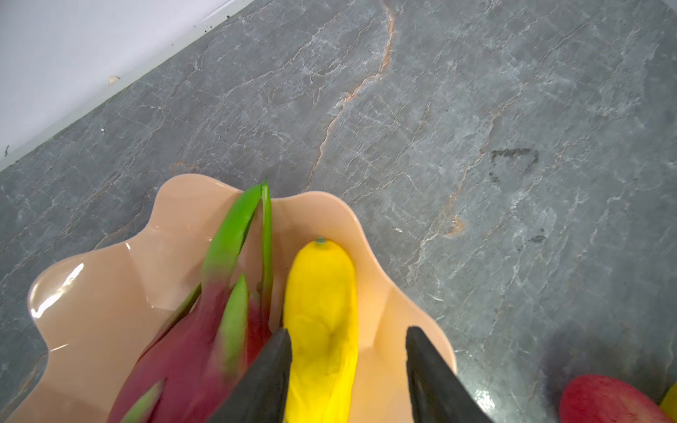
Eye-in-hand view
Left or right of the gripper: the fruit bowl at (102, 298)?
left

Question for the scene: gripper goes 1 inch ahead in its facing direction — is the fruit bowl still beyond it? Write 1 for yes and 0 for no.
1

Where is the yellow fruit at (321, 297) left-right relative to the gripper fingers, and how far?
left: 0.4 inches

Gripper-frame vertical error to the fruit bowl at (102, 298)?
down: 1.2 inches

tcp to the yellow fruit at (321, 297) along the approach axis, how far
1.3 inches

